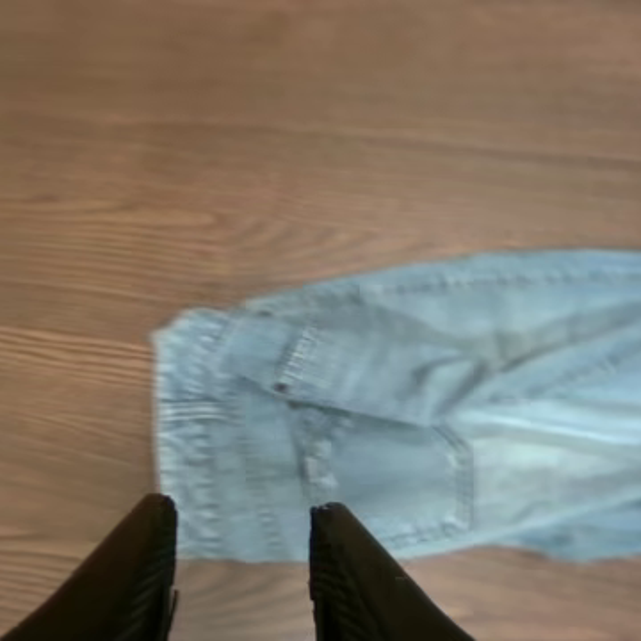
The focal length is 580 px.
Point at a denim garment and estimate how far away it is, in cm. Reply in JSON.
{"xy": [549, 401], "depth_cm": 45.4}
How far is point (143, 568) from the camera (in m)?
0.074
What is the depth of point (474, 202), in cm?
49.0
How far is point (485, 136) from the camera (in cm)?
50.1
